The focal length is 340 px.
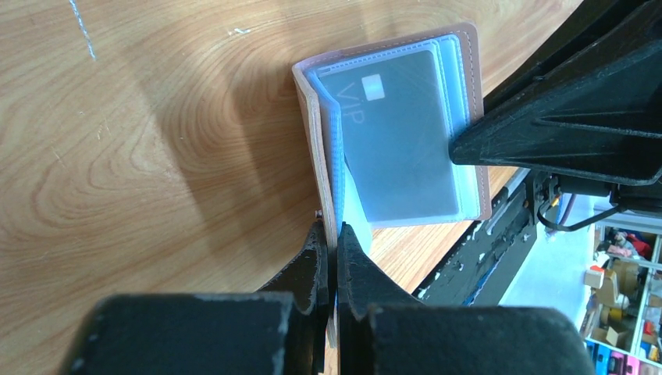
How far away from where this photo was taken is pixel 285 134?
0.523 ft

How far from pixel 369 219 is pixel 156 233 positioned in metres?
0.095

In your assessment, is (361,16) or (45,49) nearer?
(45,49)

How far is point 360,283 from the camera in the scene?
0.276 feet

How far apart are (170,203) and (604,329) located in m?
4.928

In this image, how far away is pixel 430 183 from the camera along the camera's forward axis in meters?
0.159

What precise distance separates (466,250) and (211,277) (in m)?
0.245

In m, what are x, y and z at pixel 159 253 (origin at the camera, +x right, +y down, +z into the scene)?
(-0.067, 0.024, 0.127)

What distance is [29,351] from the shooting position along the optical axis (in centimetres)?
10.4

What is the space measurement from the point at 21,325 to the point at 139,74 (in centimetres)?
8.7

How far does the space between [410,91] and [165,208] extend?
4.22 inches

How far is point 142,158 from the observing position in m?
0.119

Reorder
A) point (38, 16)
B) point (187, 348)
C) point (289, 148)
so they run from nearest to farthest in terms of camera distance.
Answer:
point (187, 348) < point (38, 16) < point (289, 148)

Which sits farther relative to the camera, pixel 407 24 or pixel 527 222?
pixel 527 222

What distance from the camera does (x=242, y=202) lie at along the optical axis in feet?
0.487

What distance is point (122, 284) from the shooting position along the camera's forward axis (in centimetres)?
11.9

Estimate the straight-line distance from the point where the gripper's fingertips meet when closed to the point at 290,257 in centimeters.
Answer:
3.5

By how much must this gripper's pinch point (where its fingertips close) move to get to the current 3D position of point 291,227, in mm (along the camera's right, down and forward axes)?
(-21, 1, 19)

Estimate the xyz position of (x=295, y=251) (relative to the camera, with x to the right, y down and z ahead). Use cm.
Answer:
(-2.1, 3.1, 17.2)

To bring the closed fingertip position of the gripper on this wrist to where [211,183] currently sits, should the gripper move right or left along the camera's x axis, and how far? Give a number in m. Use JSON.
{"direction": "left", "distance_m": 0.050}

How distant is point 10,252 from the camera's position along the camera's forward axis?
0.098 m

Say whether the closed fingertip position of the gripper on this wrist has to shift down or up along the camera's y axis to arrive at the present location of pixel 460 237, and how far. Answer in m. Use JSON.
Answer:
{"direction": "down", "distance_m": 0.025}

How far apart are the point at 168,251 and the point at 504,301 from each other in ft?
1.266

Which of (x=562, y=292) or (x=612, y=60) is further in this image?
(x=562, y=292)

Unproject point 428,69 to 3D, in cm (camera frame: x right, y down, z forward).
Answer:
(3.7, -4.9, 13.6)

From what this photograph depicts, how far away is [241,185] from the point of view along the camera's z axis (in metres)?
0.147

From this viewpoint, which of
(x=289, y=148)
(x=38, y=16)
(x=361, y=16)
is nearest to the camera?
(x=38, y=16)
